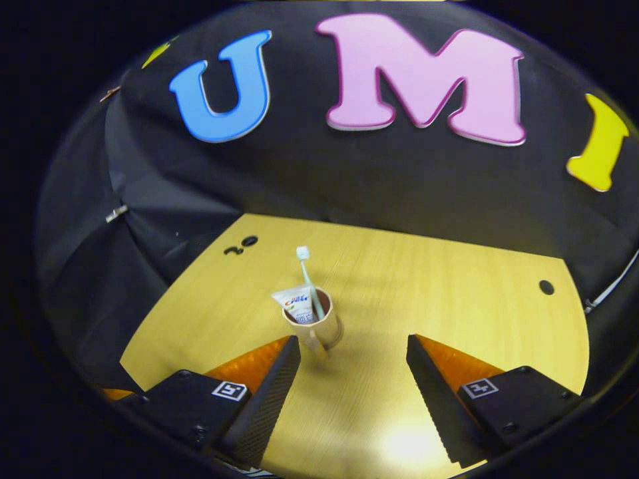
Not the pixel distance, the real one: how far is the spot at pixel 281,197 from the spot at pixel 420,299 (centimetres)? 46.2
For this image, determine the depth of the spot at pixel 217,105. Give it in centimetres. 35.3
Do you think the spot at pixel 342,337 or the spot at pixel 281,197 is closer to the camera? spot at pixel 342,337
From where the camera is, is the spot at pixel 497,337 the more distant one compared to the spot at pixel 534,260? True or false? false
Say how far the spot at pixel 497,337 is from the spot at pixel 342,337. Give it in centimetres. 30.7
How much distance separates the camera from the spot at pixel 386,150 (centimetres)? 36.3
Find the real distance, not the image one, between the spot at pixel 534,260 and the spot at pixel 217,105. Give it in centimetres. 92.5
From where this photo was taken, how far away is the spot at pixel 420,299 (centimetres)? 38.3
